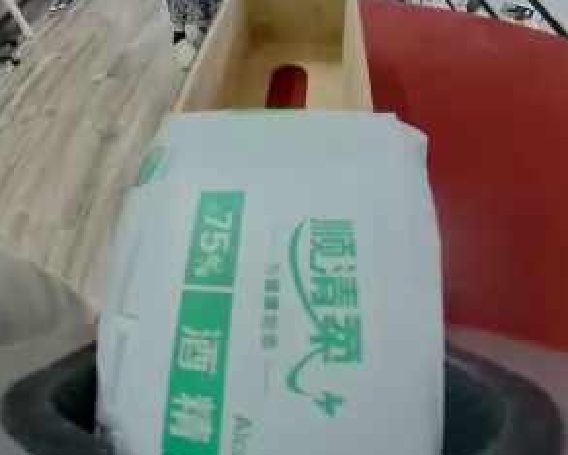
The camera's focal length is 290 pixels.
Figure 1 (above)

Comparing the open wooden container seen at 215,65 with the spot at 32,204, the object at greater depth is the spot at 32,204.
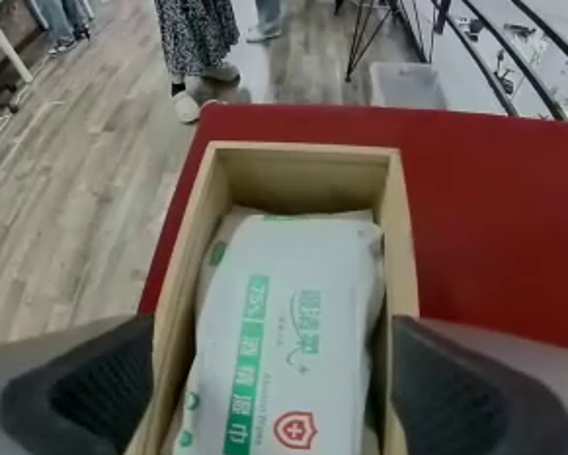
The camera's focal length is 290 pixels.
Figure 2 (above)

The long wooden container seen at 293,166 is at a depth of 18.4 centimeters.
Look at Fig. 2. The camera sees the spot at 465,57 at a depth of 128.9 centimeters.
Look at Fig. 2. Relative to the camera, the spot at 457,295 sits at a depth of 21.2 centimeters.
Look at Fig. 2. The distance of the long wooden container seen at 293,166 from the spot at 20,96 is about 269.3 centimeters.
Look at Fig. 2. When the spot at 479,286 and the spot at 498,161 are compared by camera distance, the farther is the spot at 498,161.
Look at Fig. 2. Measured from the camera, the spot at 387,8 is 185.1 centimeters away.
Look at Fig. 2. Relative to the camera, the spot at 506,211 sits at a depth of 23.9 centimeters.
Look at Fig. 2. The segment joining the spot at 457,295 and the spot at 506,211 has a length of 10.0 centimeters.
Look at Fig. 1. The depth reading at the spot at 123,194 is 109.3 centimeters.
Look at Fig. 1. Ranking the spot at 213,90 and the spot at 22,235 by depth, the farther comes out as the spot at 22,235.
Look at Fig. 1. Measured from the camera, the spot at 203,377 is 6.9 centimeters away.
